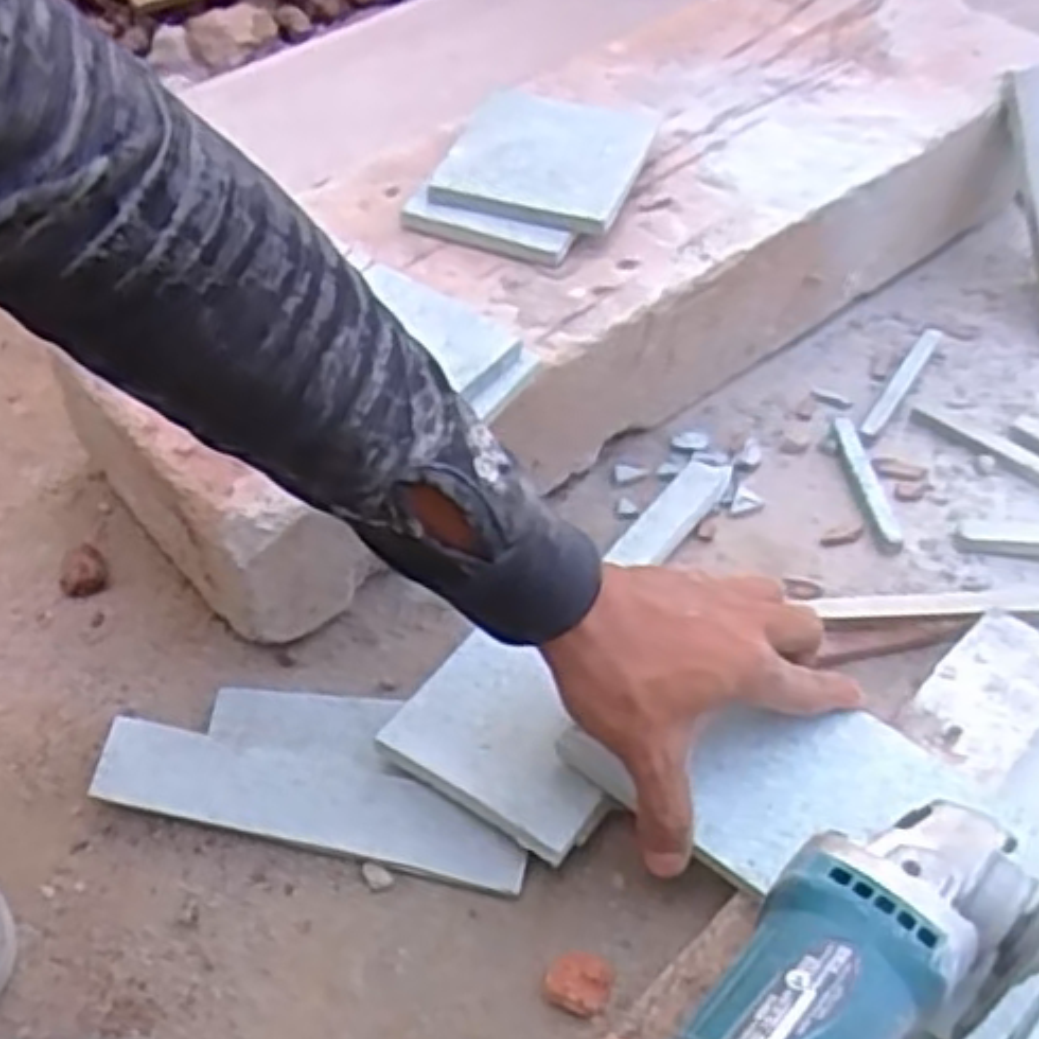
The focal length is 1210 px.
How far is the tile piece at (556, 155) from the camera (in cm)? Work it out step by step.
Opposite edges: (454, 139), (638, 181)
Actual size ≈ 10.4 cm
Size in the image = √((638 − 454)² + (181 − 139)²) = 189 px
Depth = focal length × actual size ÷ size in the image = 1210 × 10.4 ÷ 189 = 66.6 cm
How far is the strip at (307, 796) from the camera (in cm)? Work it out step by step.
Opposite edges: (97, 757), (525, 856)
Actual size ≈ 20.1 cm
Size in the image = √((525 − 97)² + (856 − 757)²) = 439 px
Depth = focal length × actual size ÷ size in the image = 1210 × 20.1 ÷ 439 = 55.4 cm
